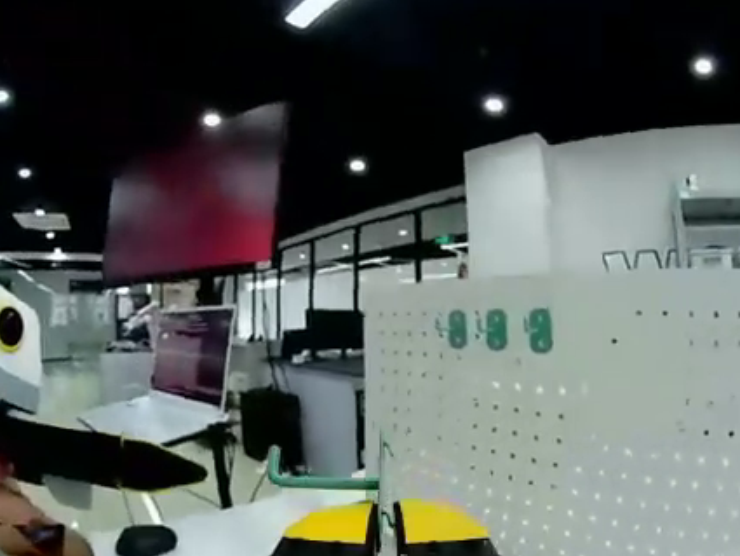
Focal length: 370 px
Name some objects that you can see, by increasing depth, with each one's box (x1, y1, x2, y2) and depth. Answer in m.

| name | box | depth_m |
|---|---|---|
| large red display screen | [103, 103, 286, 284] | 0.664 |
| laptop | [78, 307, 235, 444] | 0.776 |
| black computer monitor | [306, 309, 364, 352] | 3.036 |

